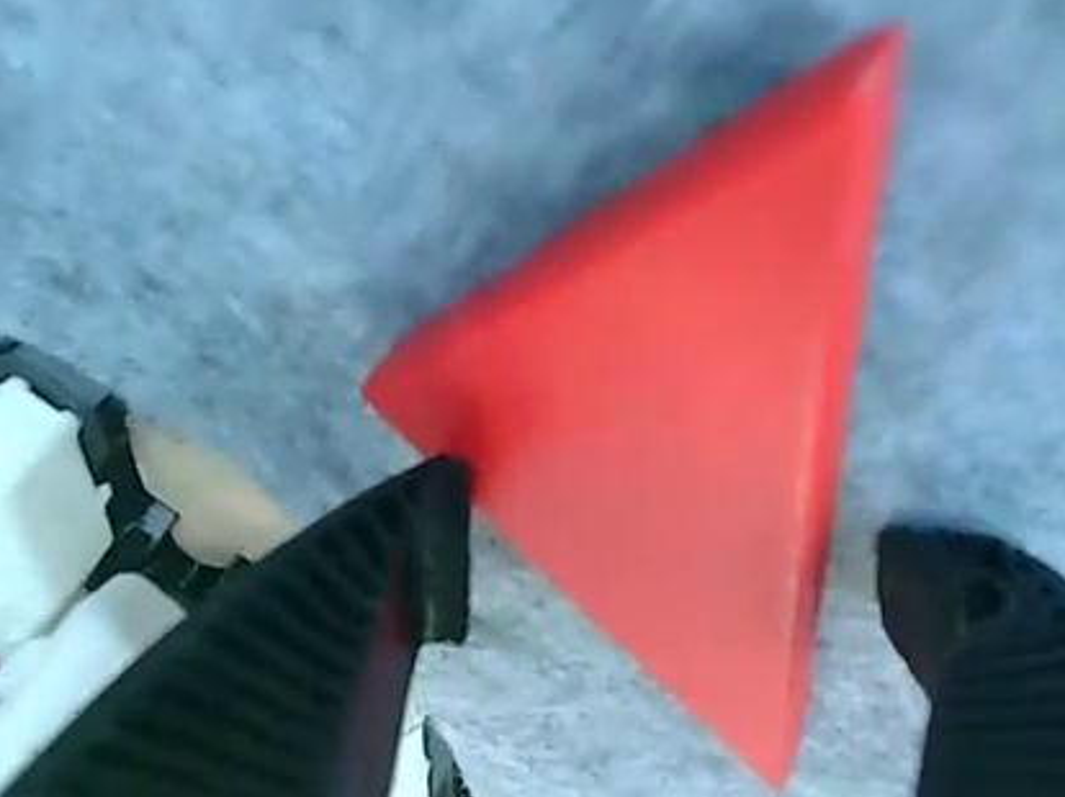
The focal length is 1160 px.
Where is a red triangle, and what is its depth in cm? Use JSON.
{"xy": [644, 392], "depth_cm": 10.7}
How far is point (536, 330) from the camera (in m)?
0.11
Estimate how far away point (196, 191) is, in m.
0.12
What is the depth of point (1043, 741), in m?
0.09
